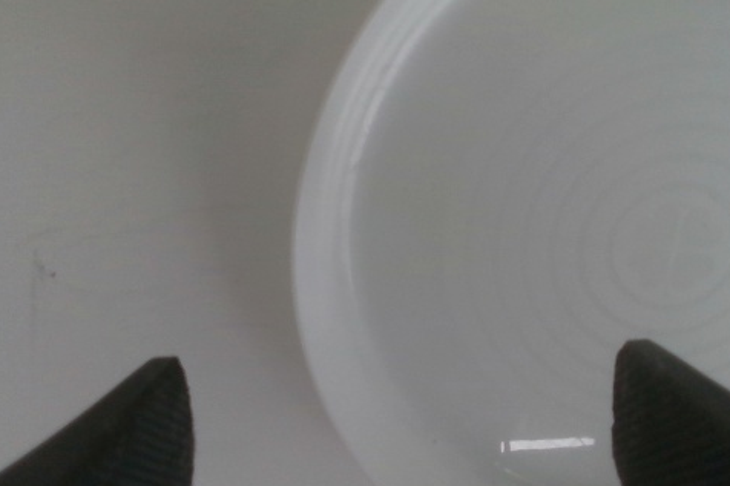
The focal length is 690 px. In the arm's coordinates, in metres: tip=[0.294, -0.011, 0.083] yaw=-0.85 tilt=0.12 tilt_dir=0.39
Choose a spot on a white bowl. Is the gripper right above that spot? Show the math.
White bowl: at (591, 174)
Going straight down, the gripper lands at: (391, 293)
Error right in the image ≈ 0.049 m
Error up in the image ≈ 0.029 m
Image right, in the arm's axes = (cos(yaw), sin(yaw)) = (cos(-0.85), sin(-0.85)) = (0.660, -0.751)
Image up, in the arm's axes = (-sin(yaw), cos(yaw)) = (0.751, 0.660)
Move = error right × image right + error up × image up = 0.049 × (0.660, -0.751) + 0.029 × (0.751, 0.660) = (0.054, -0.018) m
Target = tip + move = (0.294, -0.011) + (0.054, -0.018) = (0.348, -0.029) m
Length of the move = √(0.054² + (-0.018)²) = 0.057 m
Lined up (within 0.02 m)? 0.057 ≥ 0.02, so no
